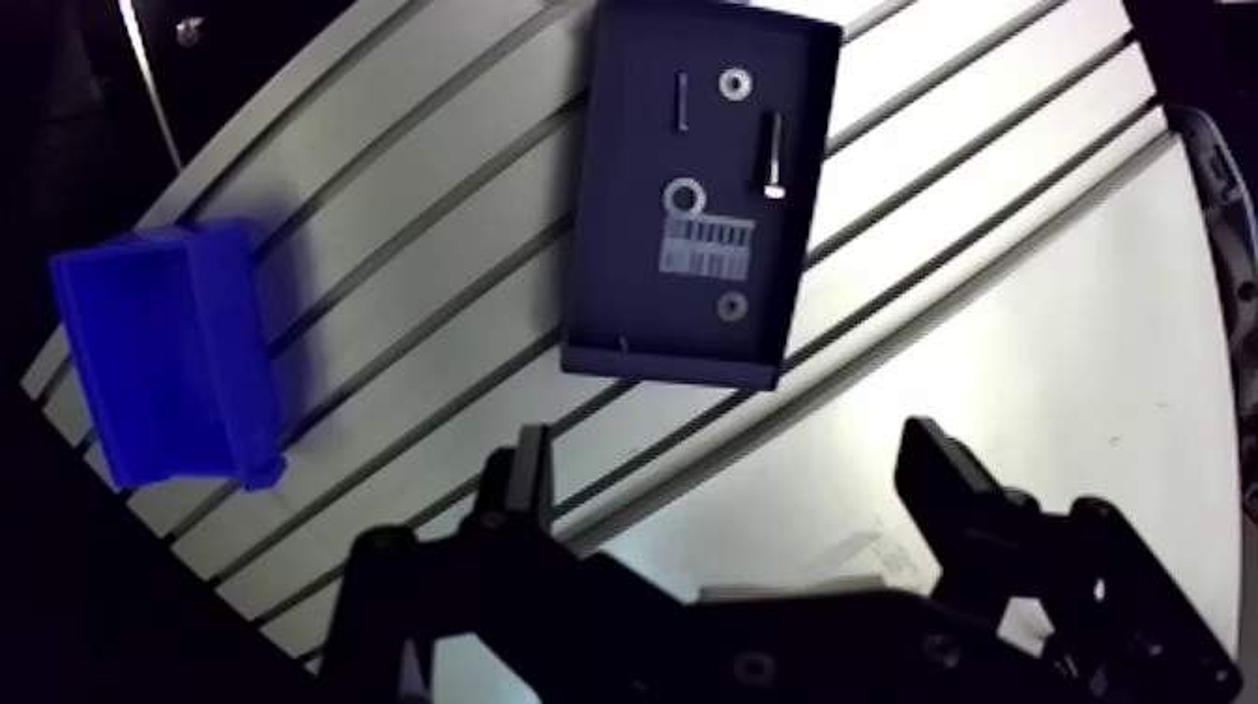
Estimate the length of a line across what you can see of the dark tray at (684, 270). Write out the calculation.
Actual size ≈ 12.5 cm
Opposite edges: (583, 179), (812, 207)
Size in the image = sqrt((812 - 583)^2 + (207 - 179)^2) = 231 px
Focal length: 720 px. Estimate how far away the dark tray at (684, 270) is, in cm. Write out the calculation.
Depth = focal length * actual size / size in the image = 720 * 12.5 / 231 = 39.0 cm
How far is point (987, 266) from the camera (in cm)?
41.3
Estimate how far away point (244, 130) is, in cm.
36.5
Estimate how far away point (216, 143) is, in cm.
36.7
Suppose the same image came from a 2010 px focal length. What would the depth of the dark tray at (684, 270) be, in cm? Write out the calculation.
Depth = focal length * actual size / size in the image = 2010 * 12.5 / 231 = 108.8 cm
